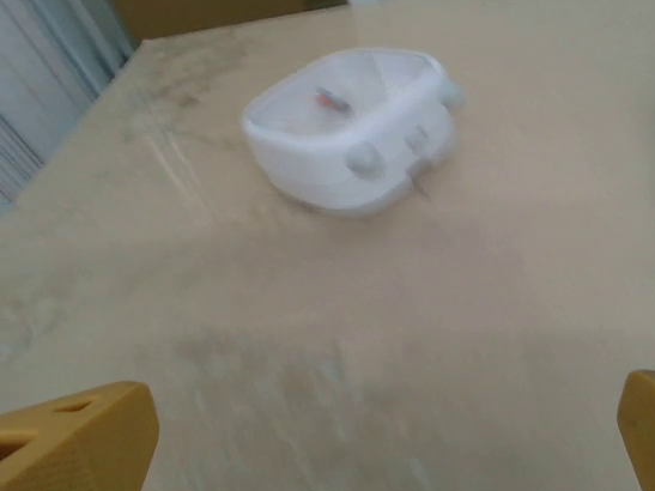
| fingertips to the white box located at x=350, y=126 | 133 mm |
